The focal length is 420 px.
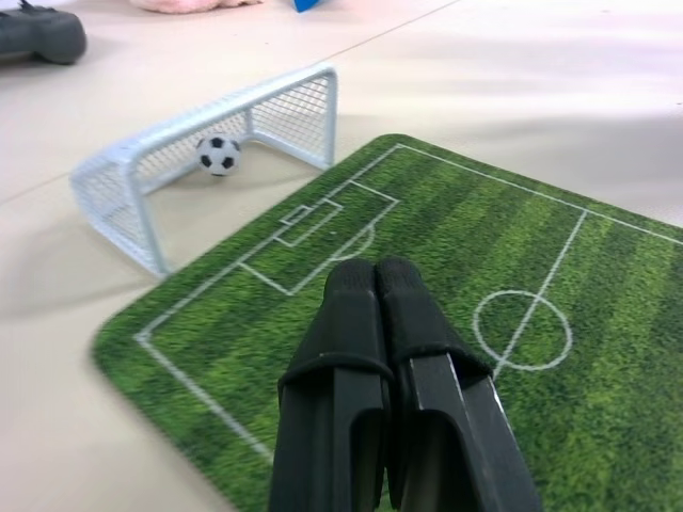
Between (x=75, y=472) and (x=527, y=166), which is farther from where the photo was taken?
(x=527, y=166)

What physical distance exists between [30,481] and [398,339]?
0.114 meters

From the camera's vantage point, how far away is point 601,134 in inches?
10.00

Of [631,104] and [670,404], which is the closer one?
[670,404]

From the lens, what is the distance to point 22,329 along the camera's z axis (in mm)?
152

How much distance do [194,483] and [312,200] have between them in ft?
0.437

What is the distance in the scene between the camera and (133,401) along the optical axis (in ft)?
0.424

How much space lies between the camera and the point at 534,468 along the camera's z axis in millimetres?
111

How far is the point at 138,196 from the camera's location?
154 millimetres

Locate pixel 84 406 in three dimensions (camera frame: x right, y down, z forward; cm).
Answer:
(-7.9, 4.6, 12.9)

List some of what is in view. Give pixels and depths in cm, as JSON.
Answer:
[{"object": "soccer ball", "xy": [219, 156], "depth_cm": 22.1}]

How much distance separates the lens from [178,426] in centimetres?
12.3

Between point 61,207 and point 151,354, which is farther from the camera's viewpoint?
point 61,207

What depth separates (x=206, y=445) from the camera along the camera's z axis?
118 mm

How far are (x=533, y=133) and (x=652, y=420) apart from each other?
0.186 meters

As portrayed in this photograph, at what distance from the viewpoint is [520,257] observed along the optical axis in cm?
17.2

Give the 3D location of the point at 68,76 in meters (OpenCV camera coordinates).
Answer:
(-0.236, -0.157, 0.360)

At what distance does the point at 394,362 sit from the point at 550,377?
3.50 inches
